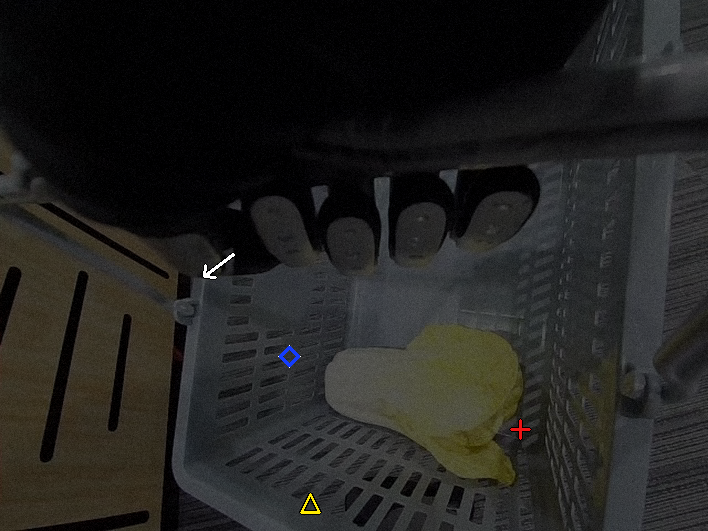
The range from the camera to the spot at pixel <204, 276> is ninety-six millimetres.
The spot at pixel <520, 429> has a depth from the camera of three hundred four millimetres.
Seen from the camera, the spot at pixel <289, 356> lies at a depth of three hundred twenty-five millimetres.
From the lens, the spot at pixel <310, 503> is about two hundred twenty-eight millimetres away.
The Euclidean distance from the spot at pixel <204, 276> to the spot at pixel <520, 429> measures three hundred twenty millimetres.
